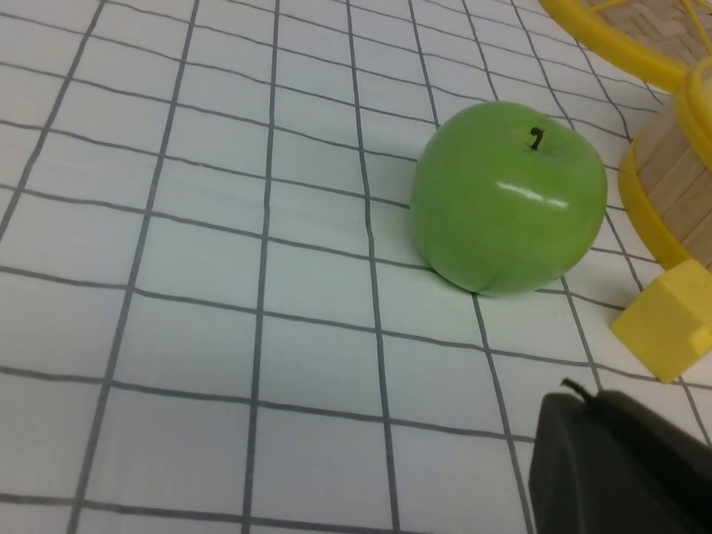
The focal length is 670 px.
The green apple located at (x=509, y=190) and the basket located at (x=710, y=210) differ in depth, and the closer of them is the green apple.
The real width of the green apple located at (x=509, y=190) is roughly 7.5 cm.
